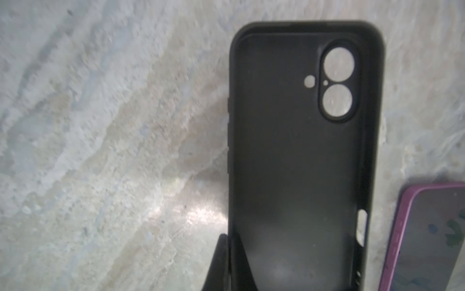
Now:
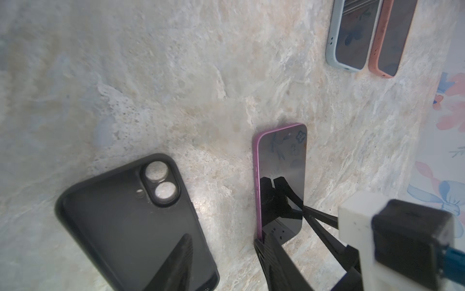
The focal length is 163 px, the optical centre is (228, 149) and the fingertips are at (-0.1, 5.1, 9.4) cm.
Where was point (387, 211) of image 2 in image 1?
out of view
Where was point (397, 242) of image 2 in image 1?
out of view
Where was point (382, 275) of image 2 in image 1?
out of view
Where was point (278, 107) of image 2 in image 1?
[441, 160]
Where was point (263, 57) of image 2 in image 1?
[437, 105]
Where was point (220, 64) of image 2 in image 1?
[388, 112]
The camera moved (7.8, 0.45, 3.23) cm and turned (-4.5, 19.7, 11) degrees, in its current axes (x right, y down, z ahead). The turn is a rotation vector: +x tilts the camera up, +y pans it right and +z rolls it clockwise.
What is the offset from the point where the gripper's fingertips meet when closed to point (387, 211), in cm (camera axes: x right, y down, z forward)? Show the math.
In image 1: out of view, so can't triangulate
Depth by eye ≈ 9.5 cm
Right of the camera ≈ 9.3 cm
Down from the camera ≈ 3.4 cm
Offset = (right, down, depth) - fingertips = (9.3, 3.4, 9.5) - (-0.1, 5.1, 9.4) = (9.4, -1.7, 0.1) cm
Between the fingers? no
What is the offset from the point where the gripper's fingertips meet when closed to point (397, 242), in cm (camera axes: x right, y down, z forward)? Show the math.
In image 1: out of view, so can't triangulate
Depth by eye ≈ 8.6 cm
Right of the camera ≈ 9.0 cm
Down from the camera ≈ 4.6 cm
Offset = (right, down, depth) - fingertips = (9.0, 4.6, 8.6) - (-0.1, 5.1, 9.4) = (9.1, -0.5, -0.8) cm
Between the fingers? no
